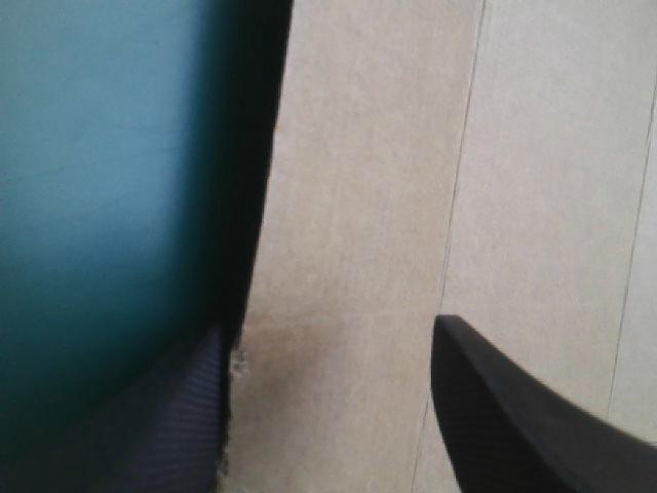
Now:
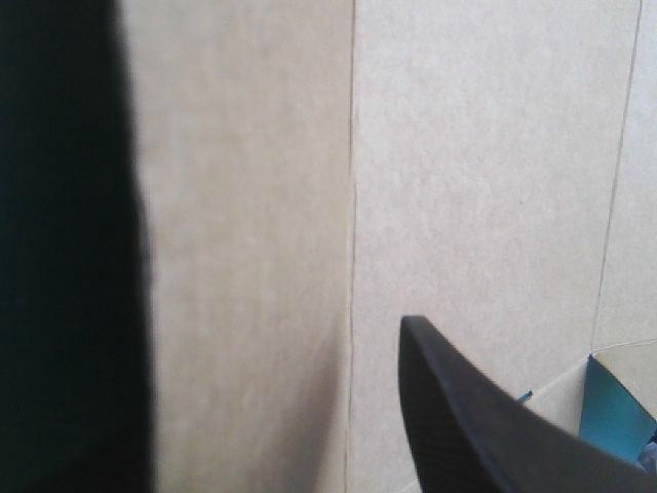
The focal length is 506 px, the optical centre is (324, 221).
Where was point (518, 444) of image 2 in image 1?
on the gripper
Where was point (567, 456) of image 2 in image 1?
on the gripper
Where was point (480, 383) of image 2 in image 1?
on the gripper
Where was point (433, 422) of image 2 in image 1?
on the gripper
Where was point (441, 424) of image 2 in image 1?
on the gripper
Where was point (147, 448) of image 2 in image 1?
on the gripper
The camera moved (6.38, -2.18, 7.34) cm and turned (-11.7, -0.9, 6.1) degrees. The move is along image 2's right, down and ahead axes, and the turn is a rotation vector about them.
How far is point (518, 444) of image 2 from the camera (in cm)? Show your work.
Same point in image 1: it moves with the camera, so can't triangulate
Depth by eye ~ 6.8 cm
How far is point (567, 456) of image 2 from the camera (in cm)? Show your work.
Same point in image 1: it moves with the camera, so can't triangulate
Depth by eye ~ 6.5 cm
